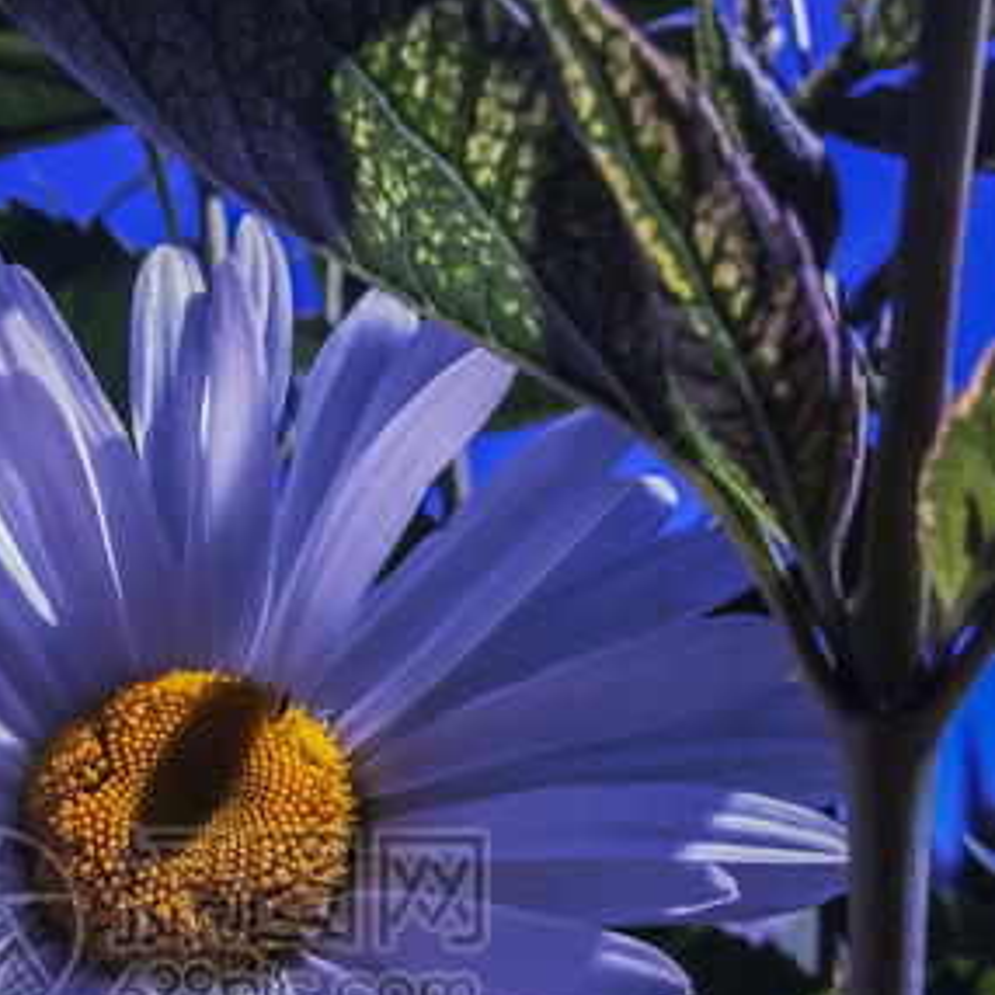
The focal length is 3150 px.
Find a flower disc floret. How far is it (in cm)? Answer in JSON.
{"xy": [193, 826], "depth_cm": 22.3}
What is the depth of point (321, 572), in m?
0.21
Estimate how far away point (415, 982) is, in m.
0.20
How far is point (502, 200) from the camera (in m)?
0.15
